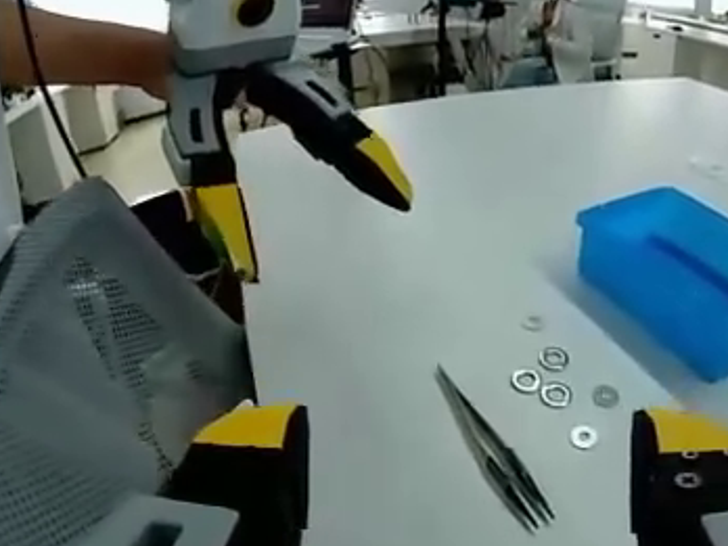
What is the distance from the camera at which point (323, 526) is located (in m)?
0.201

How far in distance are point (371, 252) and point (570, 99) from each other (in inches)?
24.04

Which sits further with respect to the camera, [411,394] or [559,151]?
[559,151]

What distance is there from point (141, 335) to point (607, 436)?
11.07 inches

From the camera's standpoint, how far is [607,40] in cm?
195.9

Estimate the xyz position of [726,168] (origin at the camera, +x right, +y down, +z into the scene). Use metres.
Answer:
(0.493, -0.134, 0.446)

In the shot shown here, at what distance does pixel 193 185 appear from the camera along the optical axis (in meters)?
0.233

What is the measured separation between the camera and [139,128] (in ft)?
12.554

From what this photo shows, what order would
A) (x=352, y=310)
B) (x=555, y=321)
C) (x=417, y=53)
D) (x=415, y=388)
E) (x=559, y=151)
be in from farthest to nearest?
(x=417, y=53) → (x=559, y=151) → (x=352, y=310) → (x=555, y=321) → (x=415, y=388)

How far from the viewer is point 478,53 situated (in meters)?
2.131

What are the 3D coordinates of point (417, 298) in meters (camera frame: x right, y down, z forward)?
(0.040, 0.019, 0.338)

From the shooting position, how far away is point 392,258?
38.4 centimetres

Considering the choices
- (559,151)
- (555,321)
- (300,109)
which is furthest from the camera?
(559,151)

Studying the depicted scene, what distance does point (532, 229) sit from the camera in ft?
1.288

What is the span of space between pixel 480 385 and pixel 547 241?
17.6 cm

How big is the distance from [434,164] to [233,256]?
14.51 inches

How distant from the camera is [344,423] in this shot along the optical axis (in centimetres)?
25.4

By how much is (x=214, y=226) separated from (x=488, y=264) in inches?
8.81

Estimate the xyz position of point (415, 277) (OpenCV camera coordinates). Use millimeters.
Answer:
(41, 3, 358)

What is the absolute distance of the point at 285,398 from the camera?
273 millimetres

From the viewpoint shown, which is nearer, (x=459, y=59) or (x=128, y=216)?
(x=128, y=216)

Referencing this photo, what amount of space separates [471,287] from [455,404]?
11.4cm

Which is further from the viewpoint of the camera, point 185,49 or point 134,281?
point 134,281
